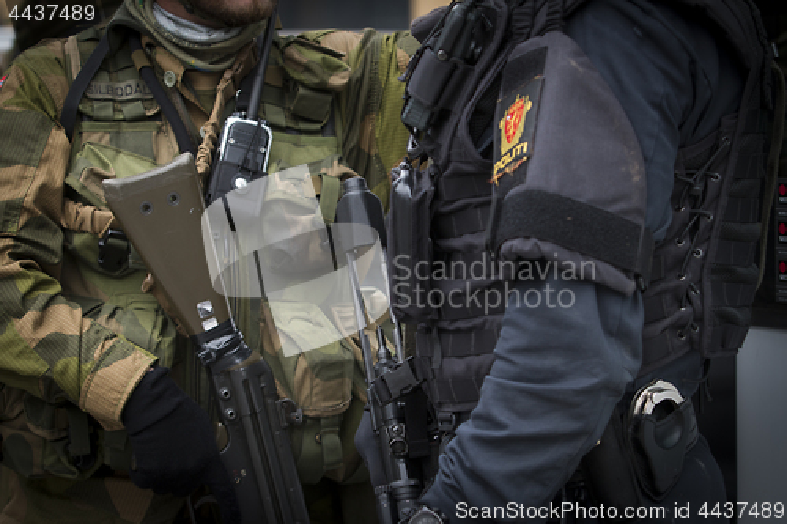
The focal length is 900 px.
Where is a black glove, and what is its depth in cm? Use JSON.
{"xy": [175, 442], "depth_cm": 129.1}
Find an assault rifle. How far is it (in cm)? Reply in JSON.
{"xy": [214, 339], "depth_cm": 134.9}
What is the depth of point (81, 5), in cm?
168.2
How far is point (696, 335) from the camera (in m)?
0.978
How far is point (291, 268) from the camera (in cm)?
148.5
